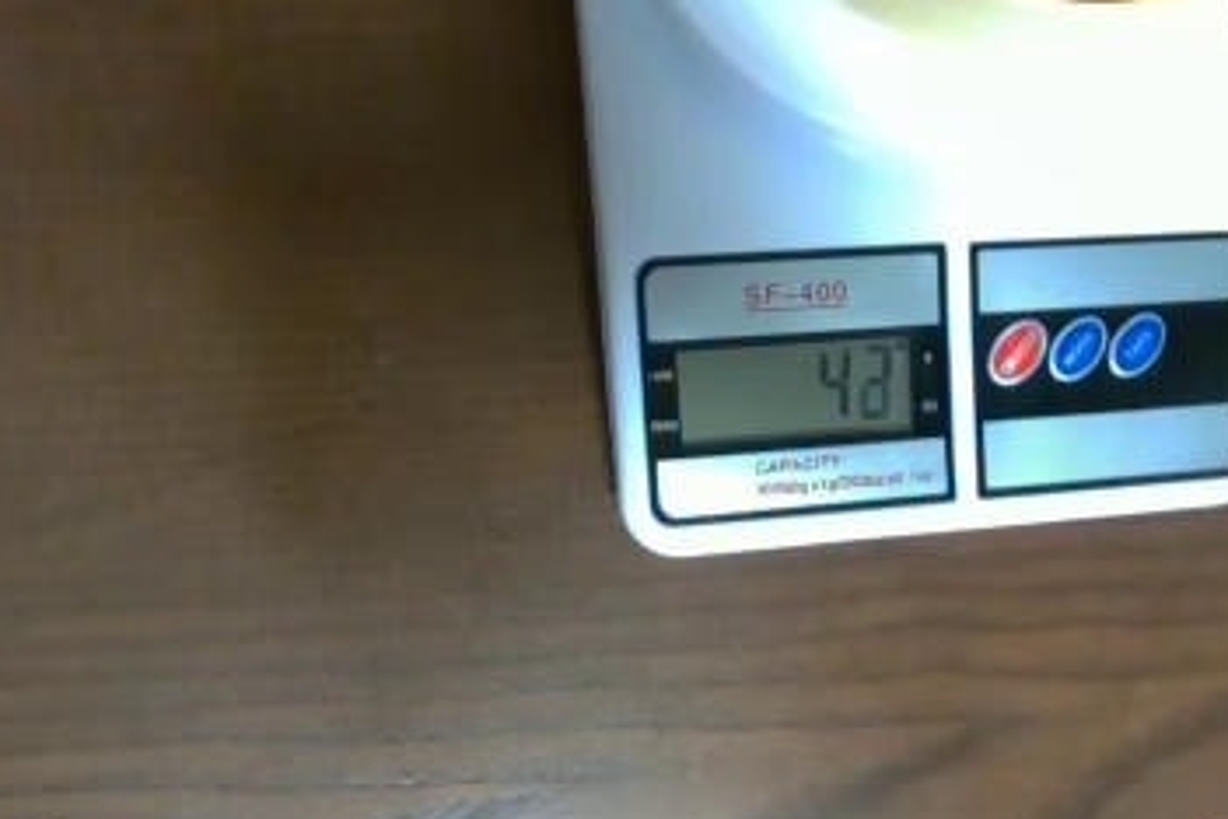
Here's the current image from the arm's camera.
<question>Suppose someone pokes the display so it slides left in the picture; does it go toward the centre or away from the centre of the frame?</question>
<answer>Toward the centre</answer>
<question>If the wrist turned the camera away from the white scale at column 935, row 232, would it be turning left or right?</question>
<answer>Left</answer>
